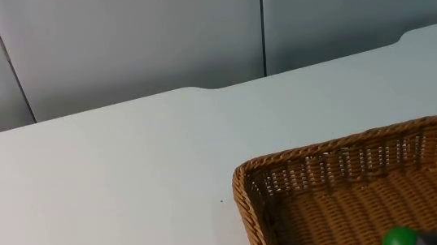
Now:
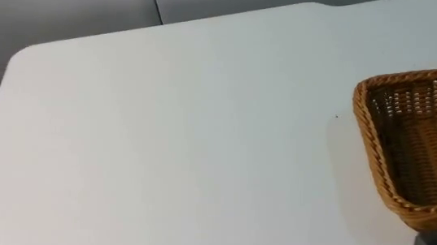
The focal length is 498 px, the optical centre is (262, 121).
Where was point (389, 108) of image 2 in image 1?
[269, 187]
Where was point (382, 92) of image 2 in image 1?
[260, 174]
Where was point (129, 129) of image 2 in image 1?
out of view
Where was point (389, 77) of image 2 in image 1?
[264, 159]
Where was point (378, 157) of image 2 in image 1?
[259, 243]
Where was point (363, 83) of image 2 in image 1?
[241, 168]
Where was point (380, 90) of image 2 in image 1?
[258, 172]
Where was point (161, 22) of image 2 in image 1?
[34, 120]
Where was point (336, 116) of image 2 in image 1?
[221, 201]
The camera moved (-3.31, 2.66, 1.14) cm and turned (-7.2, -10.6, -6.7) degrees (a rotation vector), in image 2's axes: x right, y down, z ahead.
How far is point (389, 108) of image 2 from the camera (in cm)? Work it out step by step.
Match in image 1: (269, 187)
Lens distortion: small
Without the rotation = (269, 187) rotated by (7.2, 10.6, 6.7) degrees = (358, 130)
Shift in x = 358 - 389 = -31 px
Pixels from centre = 358 - 262 = 96 px
Depth = (focal length * move right - pixels from centre * move ahead) / shift = (498 * (-3.31) - 96 * 1.14) / (-31) = (-1648.38 - 109.44) / (-31) = -1757.82 / (-31) = 56.7 cm
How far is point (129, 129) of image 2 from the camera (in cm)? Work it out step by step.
Match in image 1: out of view, so can't triangulate
Estimated depth ≈ 62.7 cm
